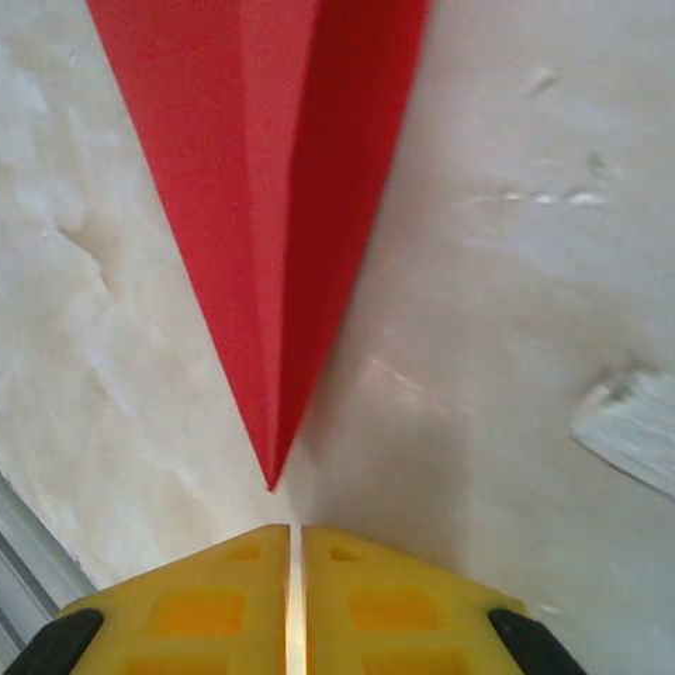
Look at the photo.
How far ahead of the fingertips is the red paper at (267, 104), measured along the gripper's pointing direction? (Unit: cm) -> about 1.5 cm
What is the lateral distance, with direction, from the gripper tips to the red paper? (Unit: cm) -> left by 0.4 cm
